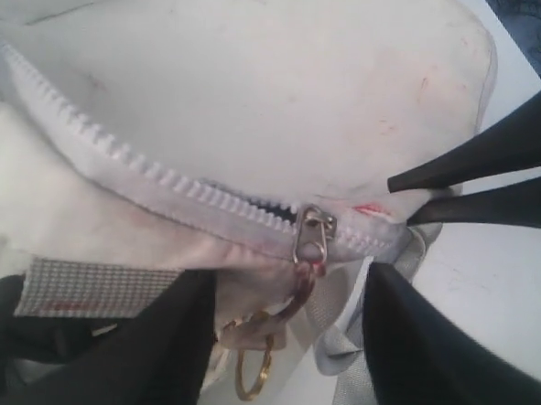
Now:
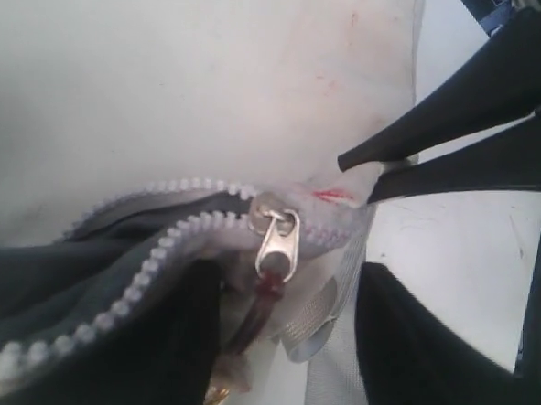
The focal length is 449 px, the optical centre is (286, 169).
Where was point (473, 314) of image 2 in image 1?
hidden
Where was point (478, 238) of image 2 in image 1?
[531, 315]
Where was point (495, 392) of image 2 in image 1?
on the gripper
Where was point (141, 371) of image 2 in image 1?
on the gripper
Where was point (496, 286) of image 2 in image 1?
out of view
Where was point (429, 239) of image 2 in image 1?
[478, 304]
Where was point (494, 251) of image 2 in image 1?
out of view
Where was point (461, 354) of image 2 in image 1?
on the gripper
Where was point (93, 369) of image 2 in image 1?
on the gripper
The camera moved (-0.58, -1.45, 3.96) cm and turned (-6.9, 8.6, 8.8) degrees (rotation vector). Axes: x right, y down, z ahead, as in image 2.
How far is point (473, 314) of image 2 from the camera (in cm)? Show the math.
In image 1: hidden, so can't triangulate
Depth ≈ 40.0 cm
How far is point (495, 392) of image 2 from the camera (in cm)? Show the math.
In image 1: it moves with the camera, so can't triangulate
Depth ≈ 6.5 cm
